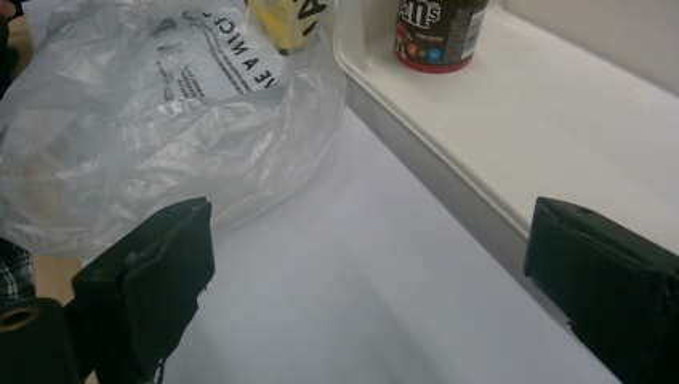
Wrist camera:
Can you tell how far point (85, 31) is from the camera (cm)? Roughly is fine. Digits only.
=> 26
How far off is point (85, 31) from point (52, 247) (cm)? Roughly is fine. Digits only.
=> 20
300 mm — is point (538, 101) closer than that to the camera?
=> yes
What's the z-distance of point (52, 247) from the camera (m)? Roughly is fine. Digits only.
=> 0.14
